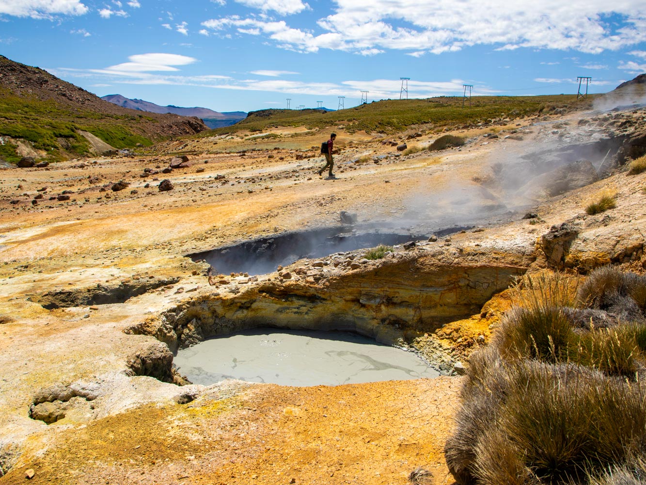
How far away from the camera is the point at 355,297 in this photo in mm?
8339

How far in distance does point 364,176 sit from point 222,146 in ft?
82.8

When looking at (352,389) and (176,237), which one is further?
(176,237)

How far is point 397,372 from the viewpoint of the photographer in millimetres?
7049

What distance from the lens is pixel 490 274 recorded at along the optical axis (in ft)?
25.8

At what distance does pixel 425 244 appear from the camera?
29.1 feet

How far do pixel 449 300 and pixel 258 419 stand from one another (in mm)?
4721

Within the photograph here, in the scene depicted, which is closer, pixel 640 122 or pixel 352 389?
pixel 352 389

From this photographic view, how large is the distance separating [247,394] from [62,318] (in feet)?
12.3

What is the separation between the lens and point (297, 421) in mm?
4464

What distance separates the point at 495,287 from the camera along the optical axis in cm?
788

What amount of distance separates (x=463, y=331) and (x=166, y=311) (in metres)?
4.93

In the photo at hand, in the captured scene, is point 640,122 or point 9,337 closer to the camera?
point 9,337

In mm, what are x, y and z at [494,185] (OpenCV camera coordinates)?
(4793, -1592, 12695)

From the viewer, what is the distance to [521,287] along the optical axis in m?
7.18

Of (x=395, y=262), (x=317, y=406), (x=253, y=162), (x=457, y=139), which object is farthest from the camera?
(x=253, y=162)

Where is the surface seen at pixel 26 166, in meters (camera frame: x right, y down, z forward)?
(-18.70, -4.78, 28.50)

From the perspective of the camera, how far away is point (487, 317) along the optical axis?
755 cm

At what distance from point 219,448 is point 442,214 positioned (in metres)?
8.36

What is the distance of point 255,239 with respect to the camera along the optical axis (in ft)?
34.5

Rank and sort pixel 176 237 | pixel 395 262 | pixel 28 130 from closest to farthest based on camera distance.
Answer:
pixel 395 262
pixel 176 237
pixel 28 130

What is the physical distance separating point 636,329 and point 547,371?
1166 millimetres

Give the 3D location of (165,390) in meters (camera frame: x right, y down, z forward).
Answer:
(-1.68, 1.59, 4.86)
